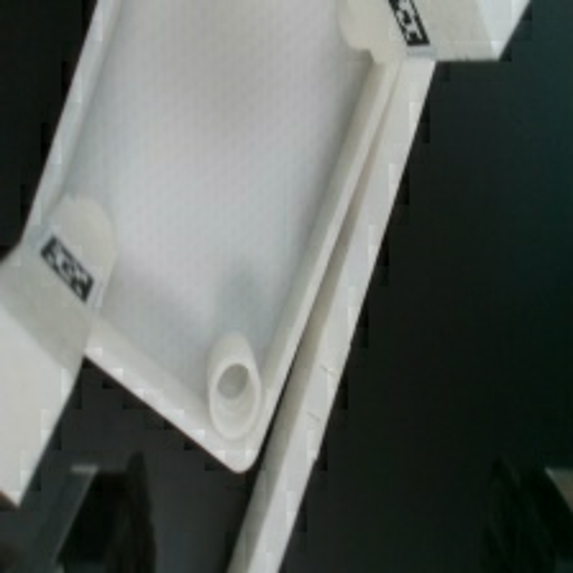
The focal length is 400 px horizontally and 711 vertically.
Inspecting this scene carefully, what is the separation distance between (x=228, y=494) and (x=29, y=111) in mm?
188

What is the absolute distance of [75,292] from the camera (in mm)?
168

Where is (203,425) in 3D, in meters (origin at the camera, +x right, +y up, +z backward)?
(-0.056, -0.052, -0.257)

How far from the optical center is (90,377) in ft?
0.85

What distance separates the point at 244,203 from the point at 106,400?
115mm

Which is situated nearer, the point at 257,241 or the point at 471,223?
the point at 257,241

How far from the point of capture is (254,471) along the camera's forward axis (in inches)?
11.73

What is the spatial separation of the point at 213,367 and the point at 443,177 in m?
0.18

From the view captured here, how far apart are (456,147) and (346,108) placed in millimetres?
91

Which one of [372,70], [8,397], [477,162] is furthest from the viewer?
[477,162]

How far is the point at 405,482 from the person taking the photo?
1.107 ft

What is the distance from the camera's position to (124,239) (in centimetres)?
24.8

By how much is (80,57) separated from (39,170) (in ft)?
0.16

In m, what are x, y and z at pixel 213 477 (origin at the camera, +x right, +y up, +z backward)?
(-0.056, -0.079, -0.291)

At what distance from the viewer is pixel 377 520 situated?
336mm

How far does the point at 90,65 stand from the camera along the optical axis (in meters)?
0.22

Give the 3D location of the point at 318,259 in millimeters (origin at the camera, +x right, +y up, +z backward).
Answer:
(18, 8, -263)

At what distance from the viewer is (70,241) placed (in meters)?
0.19

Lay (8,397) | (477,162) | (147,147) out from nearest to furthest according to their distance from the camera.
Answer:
1. (8,397)
2. (147,147)
3. (477,162)

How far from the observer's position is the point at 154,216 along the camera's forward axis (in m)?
0.25

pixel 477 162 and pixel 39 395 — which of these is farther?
pixel 477 162

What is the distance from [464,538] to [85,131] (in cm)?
35.3

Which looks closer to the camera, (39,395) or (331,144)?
(39,395)
